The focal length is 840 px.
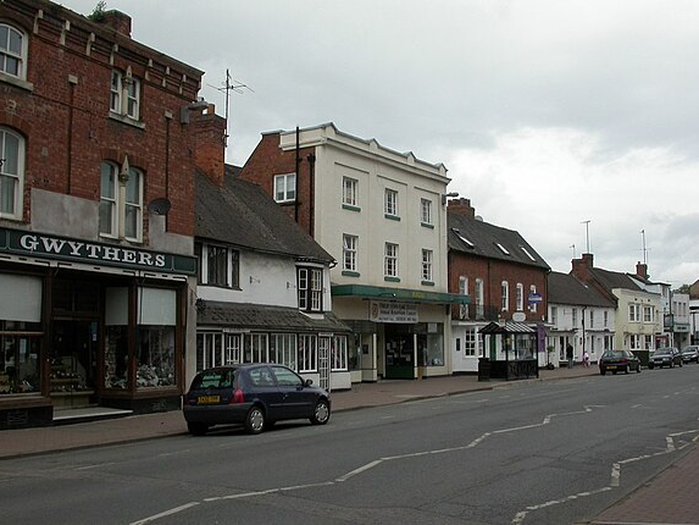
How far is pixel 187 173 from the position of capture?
81.8ft

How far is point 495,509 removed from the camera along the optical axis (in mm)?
9822

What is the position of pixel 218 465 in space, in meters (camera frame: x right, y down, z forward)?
(-2.03, 3.16, 13.10)

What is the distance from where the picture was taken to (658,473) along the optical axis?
12.3 m

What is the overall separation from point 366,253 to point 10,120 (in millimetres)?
20804

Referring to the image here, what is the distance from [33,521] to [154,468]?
4.08 meters

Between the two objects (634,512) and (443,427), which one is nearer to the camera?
(634,512)

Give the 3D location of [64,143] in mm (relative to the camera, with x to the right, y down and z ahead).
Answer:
(-7032, -2930, 20729)

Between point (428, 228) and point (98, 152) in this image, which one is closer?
point (98, 152)

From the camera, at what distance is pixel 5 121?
19182 mm

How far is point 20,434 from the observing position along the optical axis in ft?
59.4

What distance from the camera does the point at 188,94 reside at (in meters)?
25.0

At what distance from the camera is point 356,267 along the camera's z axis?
37500 mm

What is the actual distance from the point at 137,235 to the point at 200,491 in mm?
13353

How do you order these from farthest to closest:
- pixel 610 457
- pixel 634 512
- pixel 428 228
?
pixel 428 228, pixel 610 457, pixel 634 512

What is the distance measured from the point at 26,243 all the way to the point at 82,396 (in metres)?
5.25

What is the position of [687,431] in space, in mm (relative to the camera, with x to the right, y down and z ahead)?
(7427, 3714, 18505)

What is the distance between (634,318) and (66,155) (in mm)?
63528

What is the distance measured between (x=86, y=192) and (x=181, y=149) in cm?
417

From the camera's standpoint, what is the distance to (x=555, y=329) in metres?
58.4

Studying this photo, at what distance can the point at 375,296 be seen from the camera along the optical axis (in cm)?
3647

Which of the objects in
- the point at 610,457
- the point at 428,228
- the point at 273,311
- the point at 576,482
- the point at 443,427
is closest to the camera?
the point at 576,482

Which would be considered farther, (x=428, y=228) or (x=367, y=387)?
(x=428, y=228)
